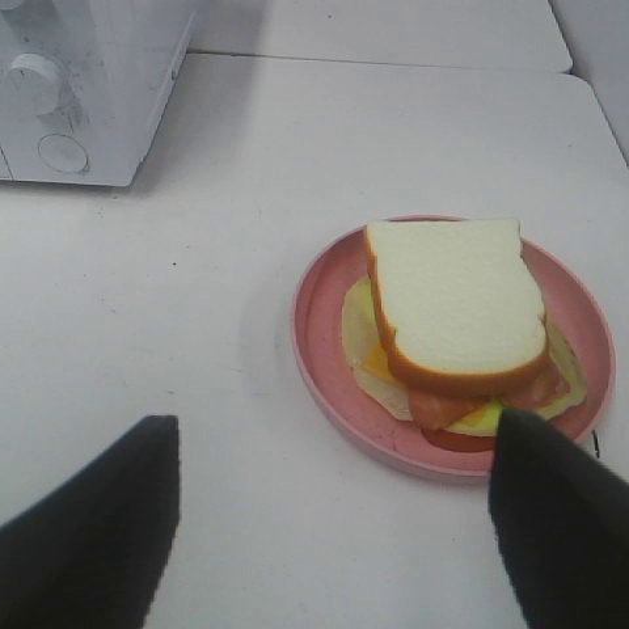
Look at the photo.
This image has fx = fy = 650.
Find the left/right offset of the sandwich at pixel [456, 315] relative to the tips of the gripper. In centimeters, please. Digits only. Positive means left.
=> -7.6
Is 53cm more than the distance from the fingertips to the round pink plate at pixel [316, 340]? Write 1 for yes and 0 for no.
=> 1
What is the remaining forward travel for the fingers to reach the sandwich at pixel [456, 315], in centimeters? Digits only.
=> 25.1
